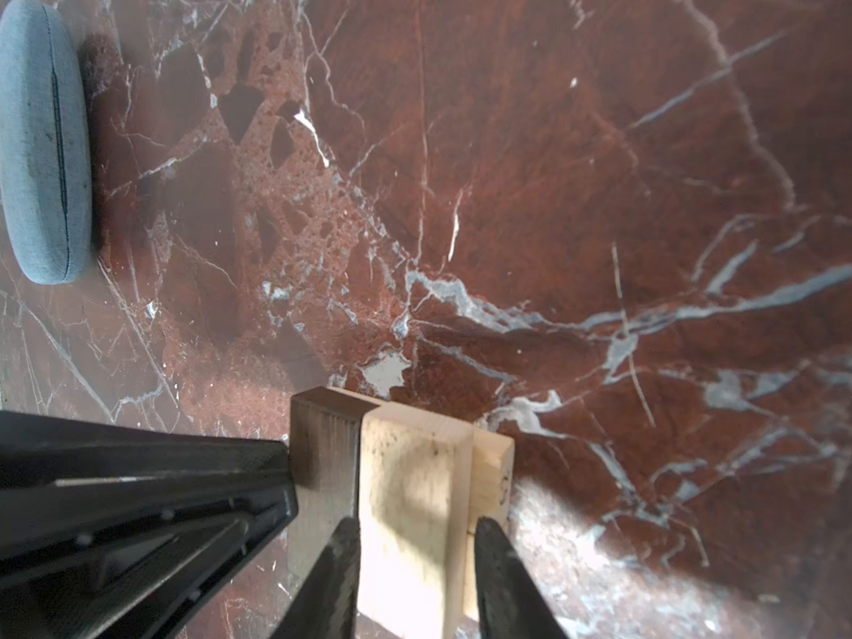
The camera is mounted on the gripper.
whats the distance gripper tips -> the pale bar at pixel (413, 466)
1.6 centimeters, roughly.
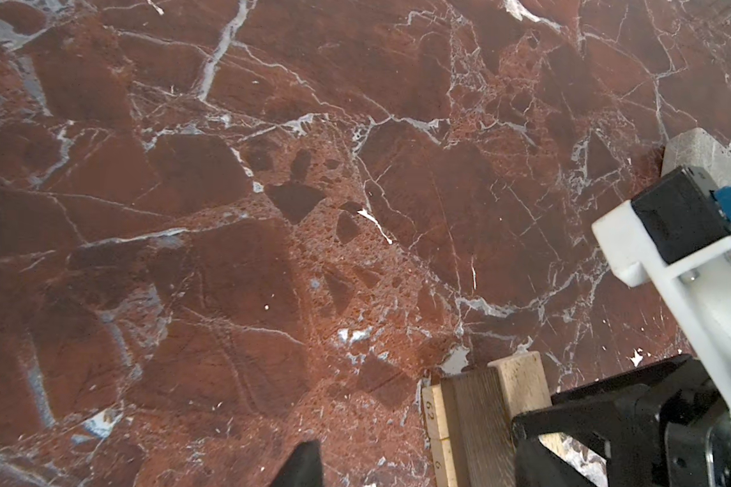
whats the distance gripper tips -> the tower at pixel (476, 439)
13.9 centimeters, roughly.
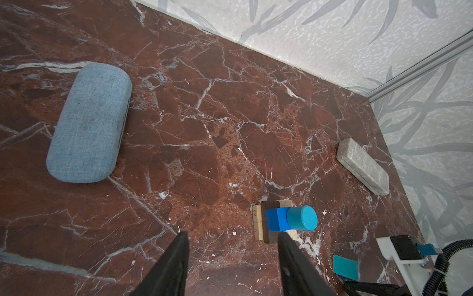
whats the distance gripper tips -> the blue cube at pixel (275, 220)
17.1 centimeters, roughly.
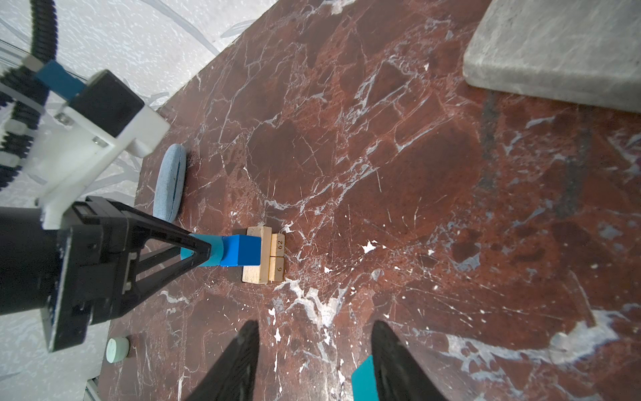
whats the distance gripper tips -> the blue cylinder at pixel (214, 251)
16.5 centimeters, roughly.
